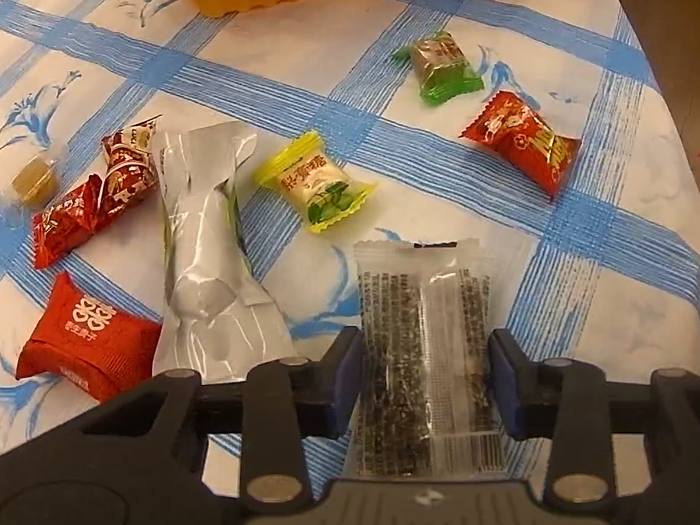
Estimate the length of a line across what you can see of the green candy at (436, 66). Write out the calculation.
True size ≈ 3.1 cm
Opposite edges: (419, 40), (456, 95)
Size in the image = √((456 − 419)² + (95 − 40)²) = 66 px
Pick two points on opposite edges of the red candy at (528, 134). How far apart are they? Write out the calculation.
True size ≈ 2.3 cm
Opposite edges: (510, 162), (540, 117)
Size in the image = √((540 − 510)² + (162 − 117)²) = 54 px
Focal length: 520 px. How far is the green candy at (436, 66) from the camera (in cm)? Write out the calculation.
Distance from the camera = focal length × true size / size in the image = 520 × 3.1 / 66 = 24.4 cm
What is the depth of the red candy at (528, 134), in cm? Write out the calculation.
Distance from the camera = focal length × true size / size in the image = 520 × 2.3 / 54 = 22.1 cm
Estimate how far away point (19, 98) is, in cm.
23.6
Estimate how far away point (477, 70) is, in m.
0.25
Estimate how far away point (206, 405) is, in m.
0.09
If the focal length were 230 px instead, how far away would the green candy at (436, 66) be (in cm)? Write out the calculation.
Distance from the camera = focal length × true size / size in the image = 230 × 3.1 / 66 = 10.8 cm
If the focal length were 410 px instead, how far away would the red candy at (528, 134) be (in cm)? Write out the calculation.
Distance from the camera = focal length × true size / size in the image = 410 × 2.3 / 54 = 17.5 cm
